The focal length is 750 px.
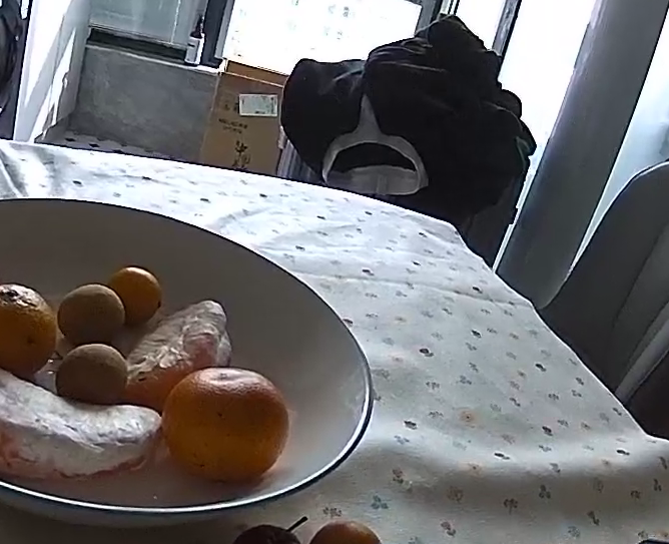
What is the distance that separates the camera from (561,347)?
0.483m

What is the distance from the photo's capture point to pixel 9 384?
0.233 m

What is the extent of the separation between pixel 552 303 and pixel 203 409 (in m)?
1.190

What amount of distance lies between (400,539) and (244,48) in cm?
276.1

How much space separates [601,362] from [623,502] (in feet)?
3.099

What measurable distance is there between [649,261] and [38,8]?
1.806m

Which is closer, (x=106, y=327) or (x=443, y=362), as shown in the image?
(x=106, y=327)

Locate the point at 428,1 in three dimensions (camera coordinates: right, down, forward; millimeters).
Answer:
(393, -1020, 2693)

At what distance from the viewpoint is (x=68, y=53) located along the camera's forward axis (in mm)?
2466

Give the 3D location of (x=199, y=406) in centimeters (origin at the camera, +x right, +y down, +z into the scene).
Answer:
(-4.4, 4.4, 23.9)

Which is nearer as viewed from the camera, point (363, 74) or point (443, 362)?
point (443, 362)

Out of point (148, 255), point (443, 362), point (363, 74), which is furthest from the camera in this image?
point (363, 74)

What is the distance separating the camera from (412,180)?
126.7cm

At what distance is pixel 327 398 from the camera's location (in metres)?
0.284

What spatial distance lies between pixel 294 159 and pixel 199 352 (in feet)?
3.537

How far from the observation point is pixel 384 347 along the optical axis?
1.301 ft

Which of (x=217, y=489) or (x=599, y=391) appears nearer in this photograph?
(x=217, y=489)

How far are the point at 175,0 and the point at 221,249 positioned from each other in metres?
2.670

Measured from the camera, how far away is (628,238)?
4.042ft

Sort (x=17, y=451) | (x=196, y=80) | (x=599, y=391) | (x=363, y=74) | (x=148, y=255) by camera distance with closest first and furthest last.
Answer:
(x=17, y=451) < (x=148, y=255) < (x=599, y=391) < (x=363, y=74) < (x=196, y=80)

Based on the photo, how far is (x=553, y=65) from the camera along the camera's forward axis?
166.2cm

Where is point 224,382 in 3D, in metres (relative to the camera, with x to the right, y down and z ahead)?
(-0.037, 0.037, 0.247)

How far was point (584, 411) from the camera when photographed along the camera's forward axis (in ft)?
1.359
